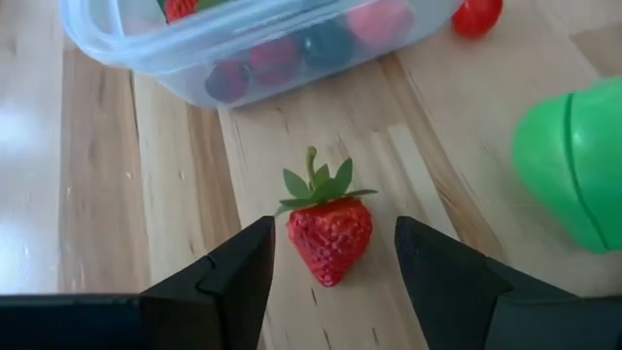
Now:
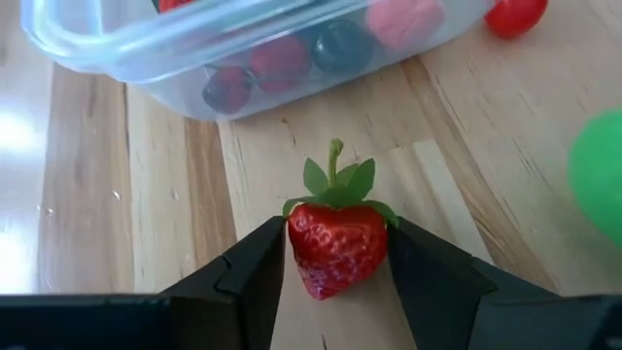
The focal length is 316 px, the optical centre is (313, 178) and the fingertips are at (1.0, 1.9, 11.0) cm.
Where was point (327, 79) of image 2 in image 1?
[314, 72]
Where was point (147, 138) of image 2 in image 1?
[154, 123]
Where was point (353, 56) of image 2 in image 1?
[337, 53]
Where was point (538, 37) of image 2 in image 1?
[496, 37]
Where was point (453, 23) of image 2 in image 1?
[423, 24]
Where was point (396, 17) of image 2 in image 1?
[374, 20]
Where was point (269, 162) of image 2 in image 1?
[265, 146]
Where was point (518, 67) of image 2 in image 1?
[479, 63]
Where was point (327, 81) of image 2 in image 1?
[314, 74]
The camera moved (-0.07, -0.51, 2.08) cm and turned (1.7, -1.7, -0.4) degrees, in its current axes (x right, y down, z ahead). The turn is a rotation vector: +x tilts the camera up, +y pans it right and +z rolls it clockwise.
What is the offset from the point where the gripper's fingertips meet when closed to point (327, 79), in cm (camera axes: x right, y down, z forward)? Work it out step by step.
Match in image 1: (314, 72)
Lens distortion: small
With the camera's turn undone = (314, 72) rotated by (-1.7, 1.7, 0.4) degrees = (324, 82)
Disparity in x = 324 - 327 = -3 px, too small to triangulate
Estimated depth: about 12.8 cm
Right of the camera = (x - centre x) * depth / focal length = (327 - 313) * 12.8 / 316 = 0.6 cm
Down from the camera = (y - centre y) * depth / focal length = (79 - 178) * 12.8 / 316 = -4.0 cm
Offset = (right, down, depth) - fingertips = (0.6, -4.0, 12.8) - (1.0, 1.9, 11.0) = (-0.4, -5.9, 1.8) cm
Between the fingers? no
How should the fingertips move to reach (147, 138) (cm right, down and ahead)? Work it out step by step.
Match in image 1: (154, 123)
Lens distortion: small
With the camera's turn undone = (154, 123) rotated by (-1.7, 1.7, 0.4) degrees = (167, 132)
Disparity in x = 167 - 147 = 20 px
Pixels from centre = 167 - 313 = -146 px
Depth = (focal length * move right - pixels from centre * move ahead) / disparity = (316 * (-0.07) - (-146) * 2.08) / 20 = (-22.12 - (-303.68)) / 20 = 281.56 / 20 = 14.1 cm
Right of the camera = (x - centre x) * depth / focal length = (147 - 313) * 14.1 / 316 = -7.4 cm
Down from the camera = (y - centre y) * depth / focal length = (138 - 178) * 14.1 / 316 = -1.8 cm
Offset = (right, down, depth) - fingertips = (-7.4, -1.8, 14.1) - (1.0, 1.9, 11.0) = (-8.4, -3.7, 3.1) cm
Between the fingers? no
